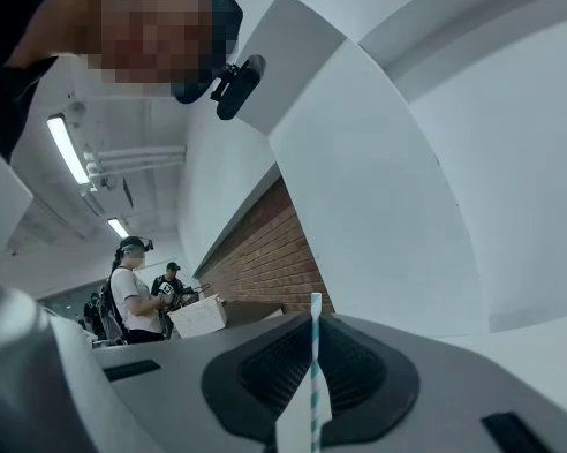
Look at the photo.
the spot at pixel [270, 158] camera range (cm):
69
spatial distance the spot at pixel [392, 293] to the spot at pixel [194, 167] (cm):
210
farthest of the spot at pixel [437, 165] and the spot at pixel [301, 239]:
spot at pixel [301, 239]
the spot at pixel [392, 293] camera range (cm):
33
